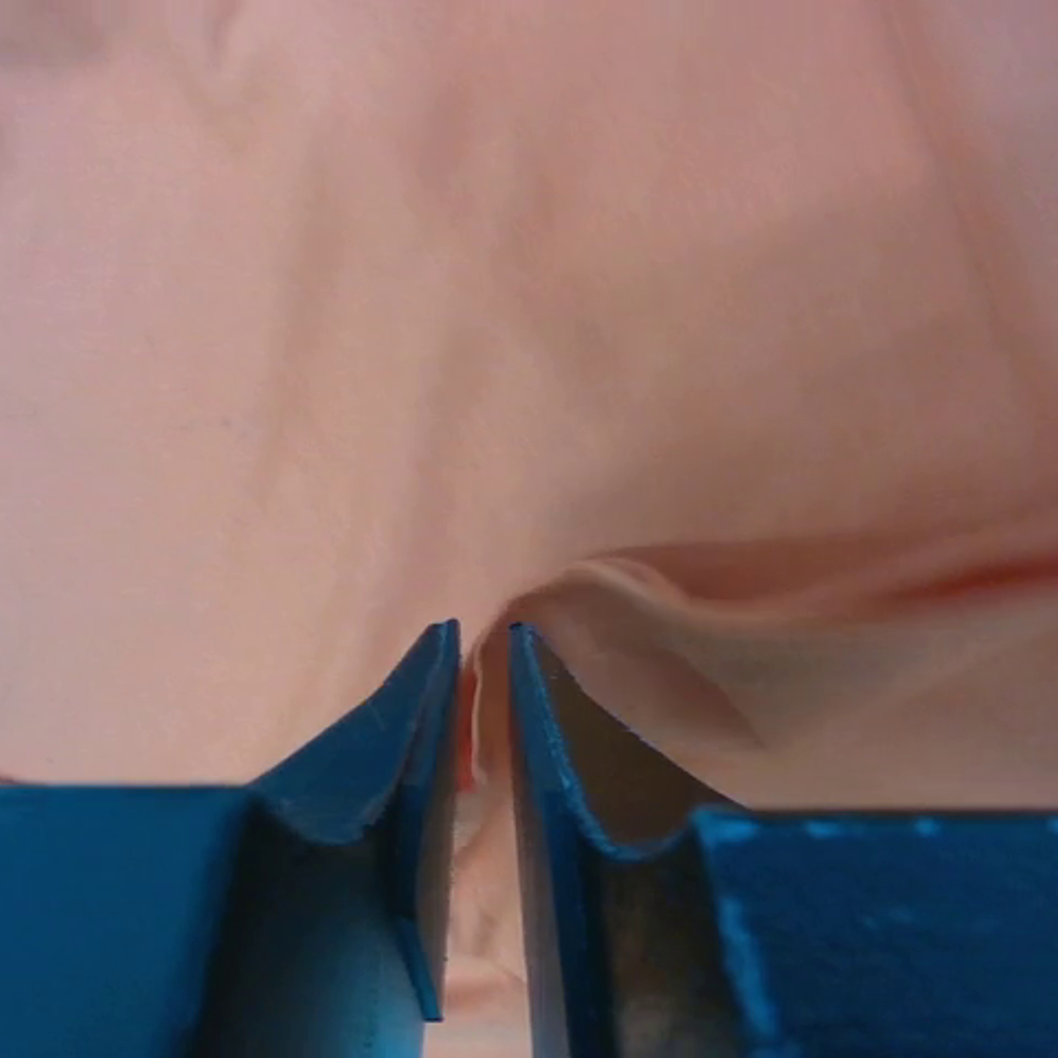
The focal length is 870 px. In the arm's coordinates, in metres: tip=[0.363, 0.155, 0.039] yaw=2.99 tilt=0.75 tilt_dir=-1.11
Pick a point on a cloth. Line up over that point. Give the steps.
Cloth: pixel (223, 342)
Spot straight below the gripper: (540, 604)
Gap right in the image ≈ -0.075 m
Gap up in the image ≈ 0.048 m
Image right, in the arm's axes = (cos(yaw), sin(yaw)) = (cos(2.99), sin(2.99)) = (-0.989, 0.151)
Image up, in the arm's axes = (-sin(yaw), cos(yaw)) = (-0.151, -0.989)
Move = gap right · image right + gap up · image up = -0.075 · (-0.989, 0.151) + 0.048 · (-0.151, -0.989) = (0.067, -0.059) m
Target = tip + move = (0.363, 0.155) + (0.067, -0.059) = (0.430, 0.096) m
Length of the move = √(0.067² + (-0.059)²) = 0.089 m
Already lined up (within 0.02 m)? 0.089 ≥ 0.02, so no
